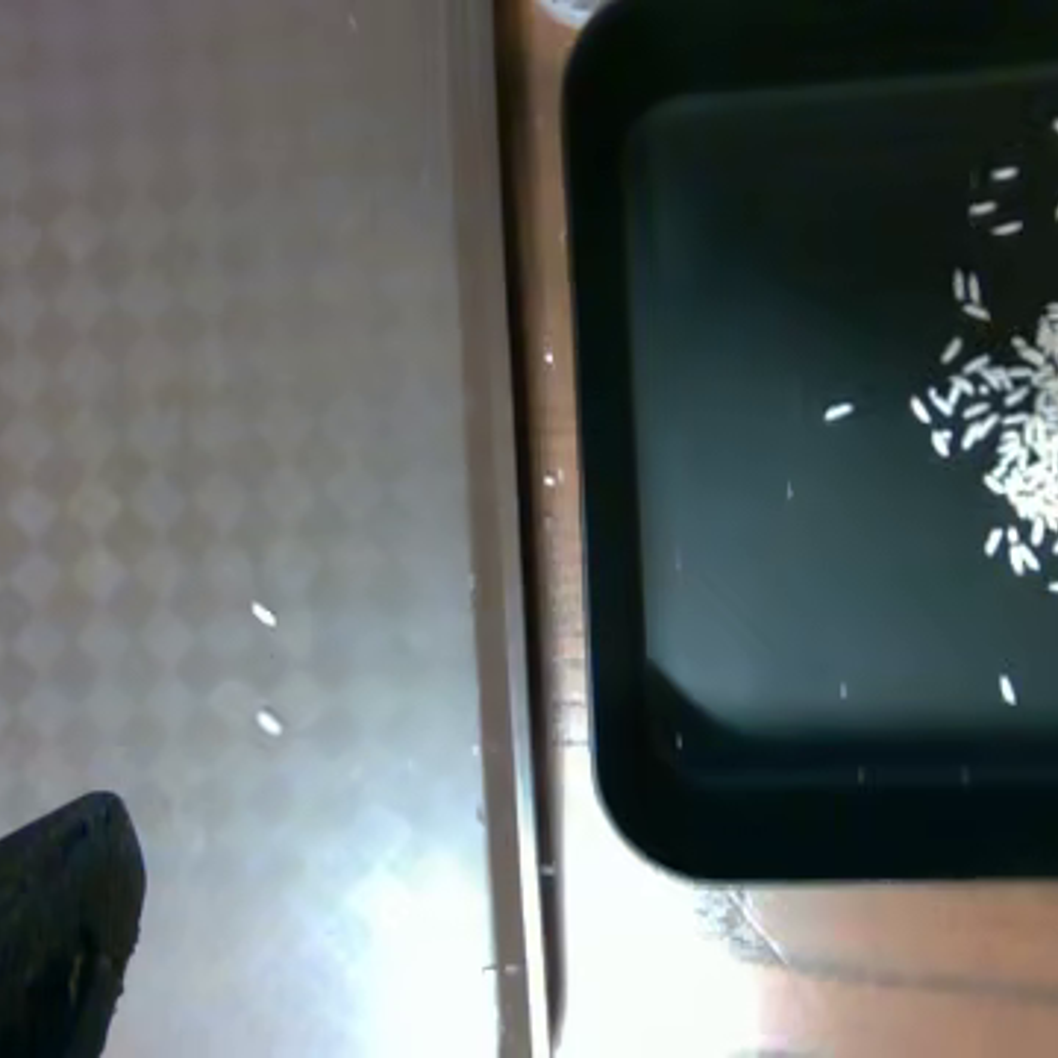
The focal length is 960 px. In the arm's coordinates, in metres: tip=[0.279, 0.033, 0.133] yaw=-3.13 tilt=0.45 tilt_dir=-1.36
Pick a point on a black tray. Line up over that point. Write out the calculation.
Black tray: pixel (777, 442)
Spot straight below the gripper: (648, 673)
Error right in the picture ≈ 0.031 m
Error up in the picture ≈ 0.057 m
Picture right, in the arm's axes = (cos(yaw), sin(yaw)) = (cos(-3.13), sin(-3.13)) = (-1.000, -0.012)
Picture up, in the arm's axes = (-sin(yaw), cos(yaw)) = (0.012, -1.000)
Move = error right × picture right + error up × picture up = 0.031 × (-1.000, -0.012) + 0.057 × (0.012, -1.000) = (-0.030, -0.057) m
New position = tip + move = (0.279, 0.033) + (-0.030, -0.057) = (0.249, -0.024) m
Distance to move = √((-0.030)² + (-0.057)²) = 0.064 m
Lined up before the move (within 0.02 m)? 0.064 ≥ 0.02, so no
